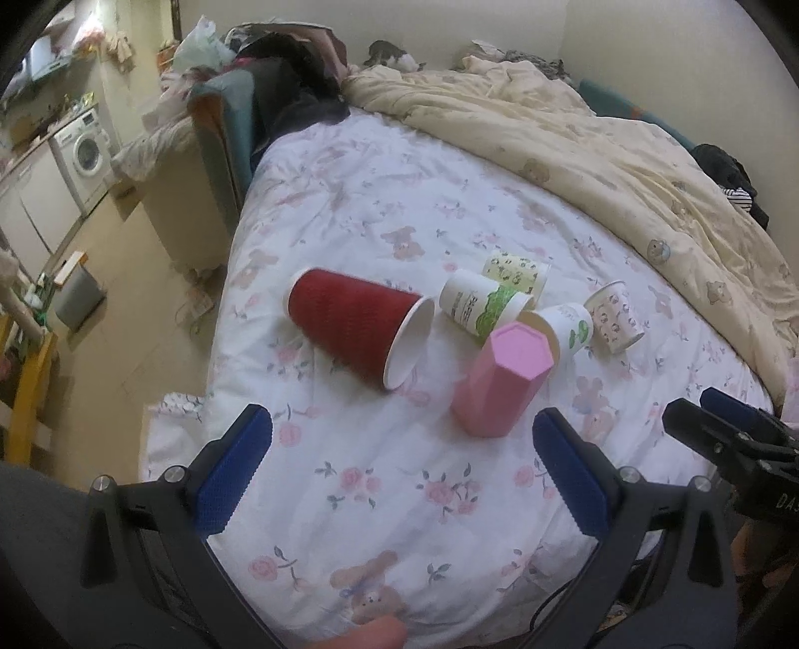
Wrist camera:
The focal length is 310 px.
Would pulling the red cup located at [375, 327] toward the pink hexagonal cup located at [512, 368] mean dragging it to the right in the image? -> yes
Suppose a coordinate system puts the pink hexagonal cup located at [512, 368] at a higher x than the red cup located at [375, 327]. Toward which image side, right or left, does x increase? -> right
